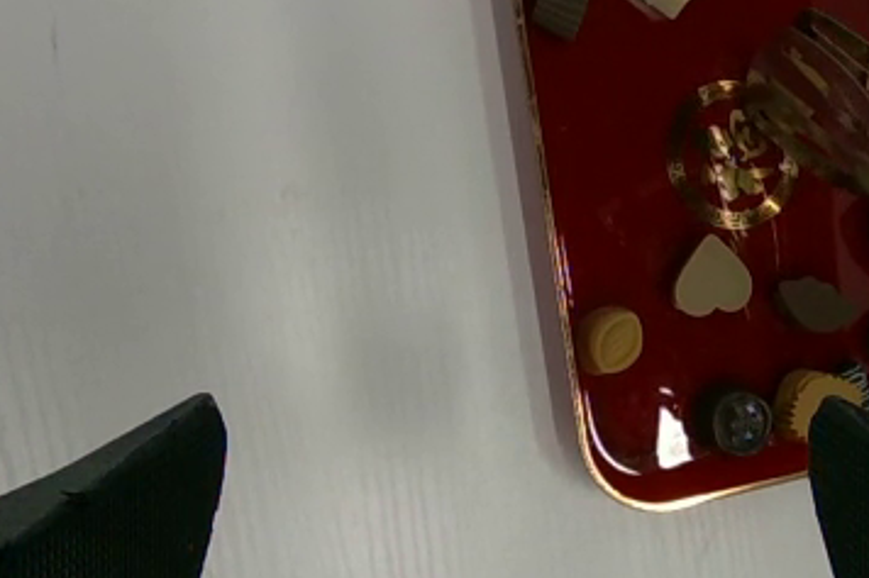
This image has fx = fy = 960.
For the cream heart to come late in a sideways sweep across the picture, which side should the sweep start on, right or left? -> left
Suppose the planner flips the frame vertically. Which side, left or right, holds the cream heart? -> right
